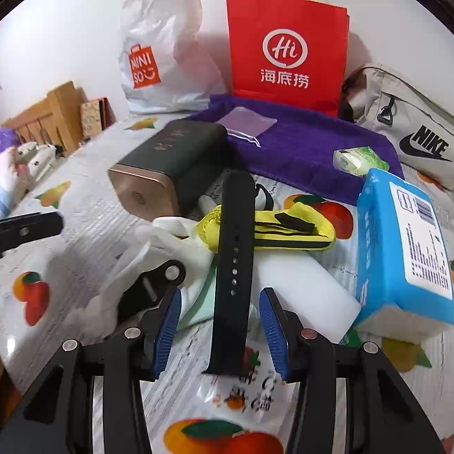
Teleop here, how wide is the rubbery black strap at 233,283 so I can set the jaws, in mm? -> Roughly 20 mm.
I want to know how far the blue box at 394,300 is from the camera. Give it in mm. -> Roughly 97 mm.
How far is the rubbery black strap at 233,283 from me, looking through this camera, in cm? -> Roughly 11.8 cm.
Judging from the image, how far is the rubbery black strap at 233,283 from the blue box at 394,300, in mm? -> Roughly 104 mm.
